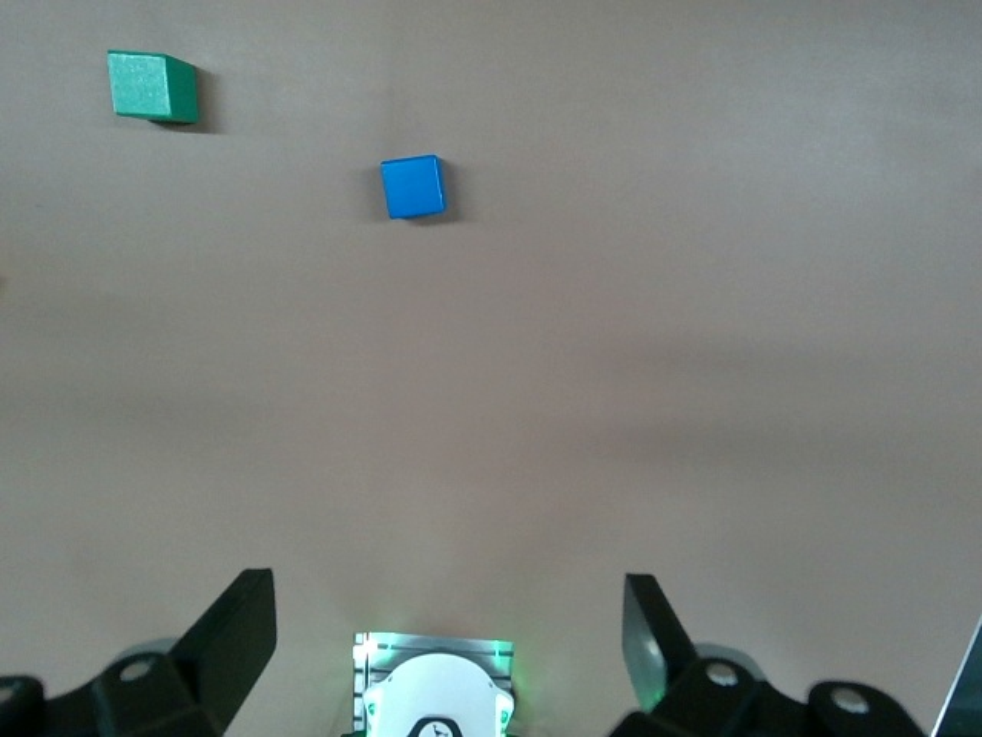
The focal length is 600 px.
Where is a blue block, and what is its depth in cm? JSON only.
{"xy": [410, 180], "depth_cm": 52.1}
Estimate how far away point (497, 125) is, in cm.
55.5
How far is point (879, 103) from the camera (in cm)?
55.3
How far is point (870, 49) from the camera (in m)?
0.54
